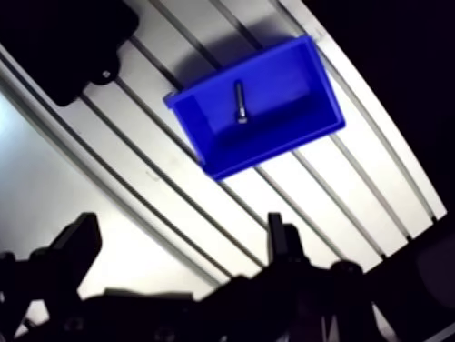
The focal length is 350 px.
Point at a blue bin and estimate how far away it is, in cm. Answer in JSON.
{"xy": [294, 114], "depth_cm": 40.6}
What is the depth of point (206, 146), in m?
0.410
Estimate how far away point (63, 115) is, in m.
0.413
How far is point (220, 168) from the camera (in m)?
0.378
